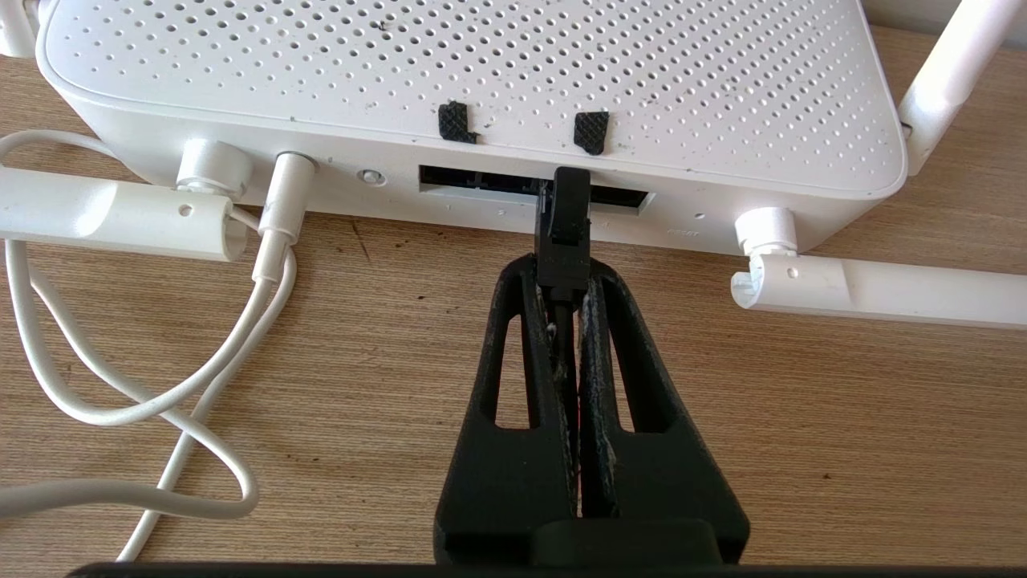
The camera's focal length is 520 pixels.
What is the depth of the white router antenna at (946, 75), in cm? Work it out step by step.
Real span ≈ 1.3 cm
Edge pixels: (925, 62), (970, 90)
Span in pixels = sqrt((970 - 925)^2 + (90 - 62)^2) = 53 px
Distance from the camera = focal length * real span / span in pixels = 520 * 1.3 / 53 = 12.8 cm
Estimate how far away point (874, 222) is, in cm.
18.5
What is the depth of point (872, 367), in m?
0.16
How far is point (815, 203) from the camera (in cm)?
13.3
